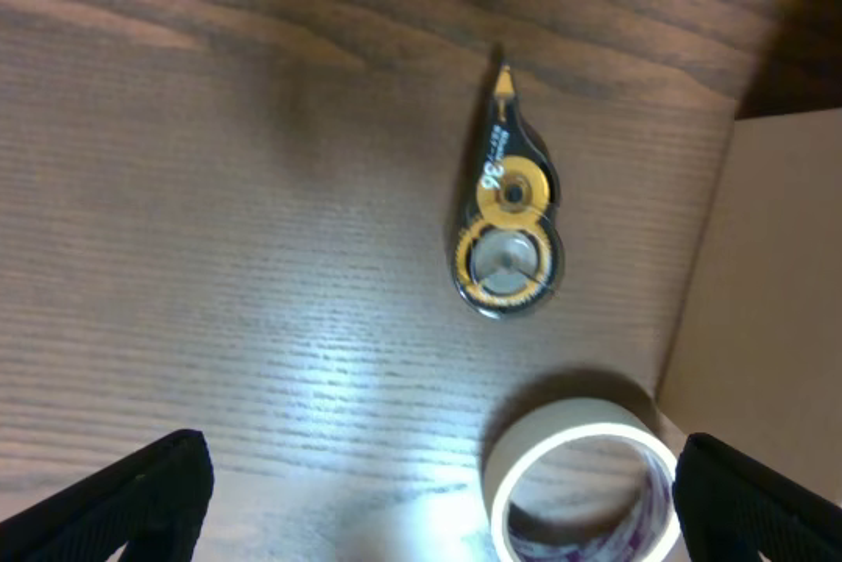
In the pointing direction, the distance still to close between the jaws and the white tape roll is 10.0 cm.
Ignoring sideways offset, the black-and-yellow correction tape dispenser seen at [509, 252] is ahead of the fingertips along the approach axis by 11.9 cm.
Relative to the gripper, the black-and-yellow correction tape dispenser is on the right.
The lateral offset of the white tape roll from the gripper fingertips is 6.2 cm right.
